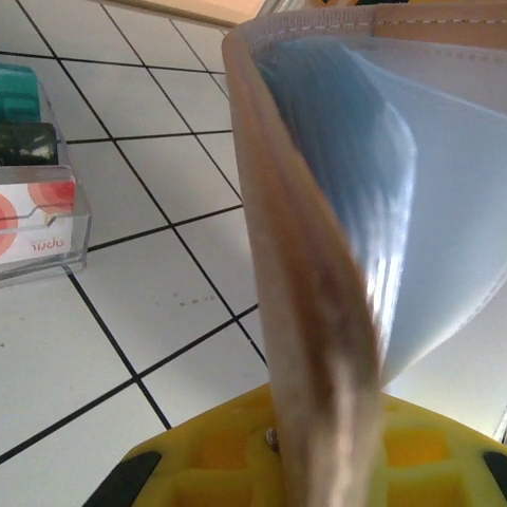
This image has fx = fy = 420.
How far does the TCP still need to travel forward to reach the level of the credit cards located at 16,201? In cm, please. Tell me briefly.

The credit cards located at 16,201: 16.1 cm.

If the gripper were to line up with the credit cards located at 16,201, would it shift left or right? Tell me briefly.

From what I can see, left.

